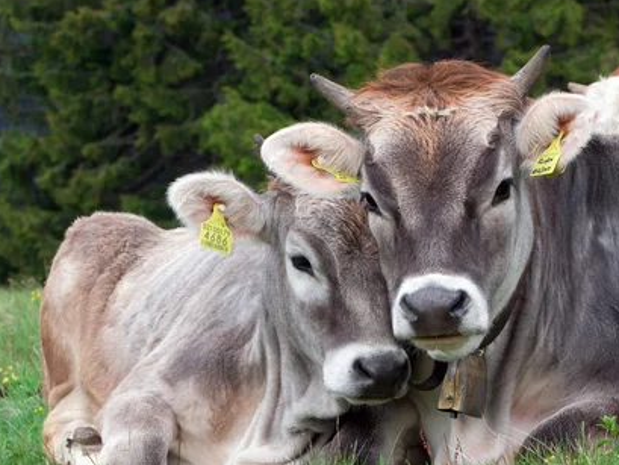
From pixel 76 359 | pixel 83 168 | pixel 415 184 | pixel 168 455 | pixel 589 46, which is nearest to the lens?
pixel 415 184

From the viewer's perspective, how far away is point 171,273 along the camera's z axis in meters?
15.5

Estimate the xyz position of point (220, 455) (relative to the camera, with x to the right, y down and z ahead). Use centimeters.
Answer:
(-43, 107, 1239)

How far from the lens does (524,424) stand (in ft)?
36.1

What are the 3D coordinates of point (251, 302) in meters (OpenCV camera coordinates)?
(-0.30, 0.36, 13.42)

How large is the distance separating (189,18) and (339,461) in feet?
135

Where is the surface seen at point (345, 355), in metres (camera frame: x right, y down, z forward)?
(0.16, 0.53, 11.10)

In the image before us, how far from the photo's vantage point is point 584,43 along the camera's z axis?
1659 inches

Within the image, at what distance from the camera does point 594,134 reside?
474 inches

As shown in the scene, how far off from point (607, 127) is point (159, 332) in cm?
329

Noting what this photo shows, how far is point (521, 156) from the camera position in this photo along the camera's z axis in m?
10.8

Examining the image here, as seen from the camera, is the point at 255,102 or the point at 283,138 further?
the point at 255,102

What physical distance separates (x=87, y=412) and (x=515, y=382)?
4.15m

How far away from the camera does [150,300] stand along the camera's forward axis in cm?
1522

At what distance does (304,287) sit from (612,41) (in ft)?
97.6

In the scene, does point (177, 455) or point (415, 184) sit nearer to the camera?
point (415, 184)

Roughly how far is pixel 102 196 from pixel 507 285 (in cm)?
4398

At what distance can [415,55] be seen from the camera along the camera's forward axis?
132 feet

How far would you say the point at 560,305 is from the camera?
11.2 metres

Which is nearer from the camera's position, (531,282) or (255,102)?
(531,282)

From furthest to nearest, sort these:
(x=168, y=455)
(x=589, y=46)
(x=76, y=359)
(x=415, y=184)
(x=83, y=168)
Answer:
1. (x=83, y=168)
2. (x=589, y=46)
3. (x=76, y=359)
4. (x=168, y=455)
5. (x=415, y=184)

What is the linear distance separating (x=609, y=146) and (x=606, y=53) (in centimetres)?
2739

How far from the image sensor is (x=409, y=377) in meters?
11.3
